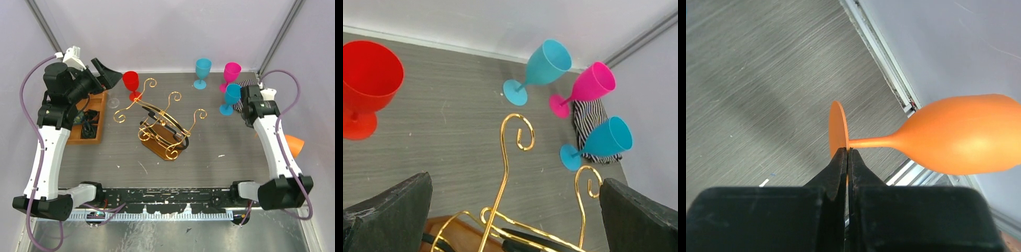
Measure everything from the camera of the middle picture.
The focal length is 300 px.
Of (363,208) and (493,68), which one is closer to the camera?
(363,208)

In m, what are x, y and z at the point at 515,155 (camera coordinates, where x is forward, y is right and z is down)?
(0.686, 0.012, 0.068)

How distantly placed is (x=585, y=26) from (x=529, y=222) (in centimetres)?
52.9

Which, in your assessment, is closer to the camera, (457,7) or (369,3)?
(369,3)

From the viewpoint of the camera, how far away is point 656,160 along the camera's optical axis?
876 mm

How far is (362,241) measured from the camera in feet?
0.27

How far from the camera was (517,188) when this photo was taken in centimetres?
64.8

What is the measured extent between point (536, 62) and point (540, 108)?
0.18 metres

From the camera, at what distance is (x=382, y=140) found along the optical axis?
52.9cm

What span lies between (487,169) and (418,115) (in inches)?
7.00

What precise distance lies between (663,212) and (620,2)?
30.26 inches

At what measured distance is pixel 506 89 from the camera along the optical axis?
2.481 feet

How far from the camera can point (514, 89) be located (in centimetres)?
77.4

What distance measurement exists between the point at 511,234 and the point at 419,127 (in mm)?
347

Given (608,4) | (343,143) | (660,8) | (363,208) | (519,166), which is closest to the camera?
(363,208)

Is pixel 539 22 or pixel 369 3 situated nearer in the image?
pixel 369 3

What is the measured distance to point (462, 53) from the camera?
0.73 meters

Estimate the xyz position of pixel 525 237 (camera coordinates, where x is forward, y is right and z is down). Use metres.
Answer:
(0.296, 0.015, 0.114)

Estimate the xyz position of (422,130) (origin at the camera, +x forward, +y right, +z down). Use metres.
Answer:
(0.581, -0.170, 0.010)

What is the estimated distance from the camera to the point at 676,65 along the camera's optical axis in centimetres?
83.8

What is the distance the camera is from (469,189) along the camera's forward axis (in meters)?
0.58

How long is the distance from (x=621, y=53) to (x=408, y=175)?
76.0cm

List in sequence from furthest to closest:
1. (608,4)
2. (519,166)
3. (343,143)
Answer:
(608,4) → (519,166) → (343,143)
